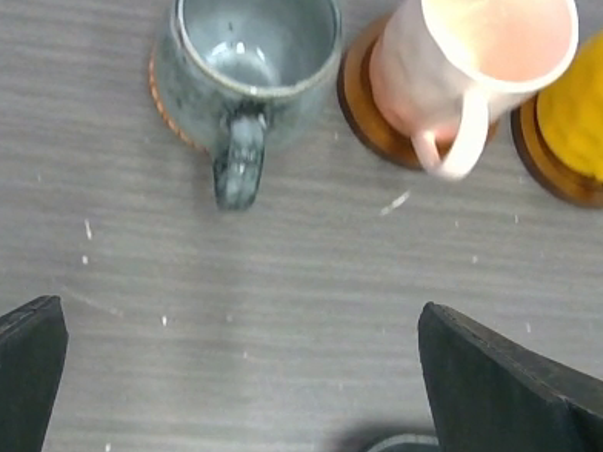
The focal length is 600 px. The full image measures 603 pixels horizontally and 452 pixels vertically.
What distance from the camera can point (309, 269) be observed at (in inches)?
14.12

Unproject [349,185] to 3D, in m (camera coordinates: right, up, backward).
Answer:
(0.029, 0.025, -0.378)

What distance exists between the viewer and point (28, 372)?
0.12m

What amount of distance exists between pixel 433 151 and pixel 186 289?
0.16 m

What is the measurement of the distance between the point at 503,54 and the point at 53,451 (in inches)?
12.91

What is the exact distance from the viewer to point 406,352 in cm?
36.2

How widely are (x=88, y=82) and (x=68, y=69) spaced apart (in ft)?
0.05

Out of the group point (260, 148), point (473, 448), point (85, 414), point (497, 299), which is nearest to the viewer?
point (473, 448)

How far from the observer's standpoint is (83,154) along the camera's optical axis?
34.0 cm

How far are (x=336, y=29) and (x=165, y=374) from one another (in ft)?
0.65

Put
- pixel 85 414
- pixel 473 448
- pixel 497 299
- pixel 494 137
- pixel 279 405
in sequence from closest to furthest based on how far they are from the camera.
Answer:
pixel 473 448 → pixel 85 414 → pixel 279 405 → pixel 497 299 → pixel 494 137

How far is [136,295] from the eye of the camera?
0.33 metres

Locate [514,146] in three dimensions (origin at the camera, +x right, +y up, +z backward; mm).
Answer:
(141, 52, -415)

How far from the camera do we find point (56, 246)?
0.32 meters

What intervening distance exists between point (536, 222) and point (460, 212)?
5.3cm

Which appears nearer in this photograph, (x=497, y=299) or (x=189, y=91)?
(x=189, y=91)

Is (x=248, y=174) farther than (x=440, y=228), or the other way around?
(x=440, y=228)

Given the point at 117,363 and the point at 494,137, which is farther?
the point at 494,137

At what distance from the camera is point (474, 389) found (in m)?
0.12

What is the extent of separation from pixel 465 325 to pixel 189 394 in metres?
0.23

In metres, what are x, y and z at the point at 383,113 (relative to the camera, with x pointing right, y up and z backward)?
(0.049, 0.069, -0.374)

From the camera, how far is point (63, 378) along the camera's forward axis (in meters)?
0.31

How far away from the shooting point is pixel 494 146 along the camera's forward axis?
1.350 ft
